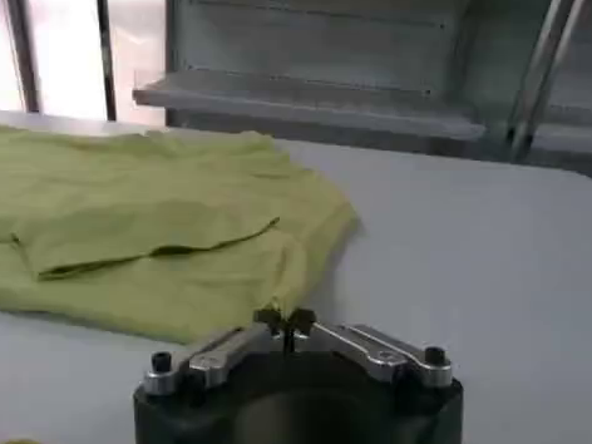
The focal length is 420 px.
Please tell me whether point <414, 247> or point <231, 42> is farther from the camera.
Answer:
point <231, 42>
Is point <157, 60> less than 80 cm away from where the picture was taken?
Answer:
no
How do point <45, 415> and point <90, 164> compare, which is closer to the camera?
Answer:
point <45, 415>
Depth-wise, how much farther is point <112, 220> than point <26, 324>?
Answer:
8.6 cm
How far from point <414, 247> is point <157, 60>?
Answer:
154.1 cm
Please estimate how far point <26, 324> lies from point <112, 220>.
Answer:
10.1 cm
